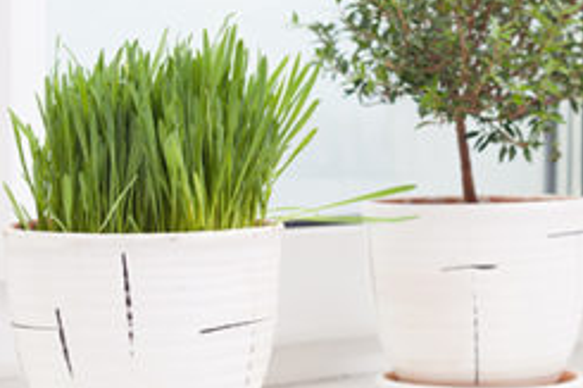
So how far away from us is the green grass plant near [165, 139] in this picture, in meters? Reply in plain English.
From the lens, the green grass plant near [165, 139] is about 0.977 m away.

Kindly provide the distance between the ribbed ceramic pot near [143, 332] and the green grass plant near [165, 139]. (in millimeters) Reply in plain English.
The green grass plant near [165, 139] lies at a distance from the ribbed ceramic pot near [143, 332] of about 99 mm.

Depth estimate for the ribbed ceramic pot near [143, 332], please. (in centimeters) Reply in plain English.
The z-distance from the camera to the ribbed ceramic pot near [143, 332] is 96.5 cm.

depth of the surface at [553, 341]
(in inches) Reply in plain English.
Looking through the camera, the surface at [553, 341] is about 46.2 in away.

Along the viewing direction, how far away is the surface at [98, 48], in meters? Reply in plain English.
The surface at [98, 48] is at a depth of 1.228 m.

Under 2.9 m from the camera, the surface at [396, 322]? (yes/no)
Yes

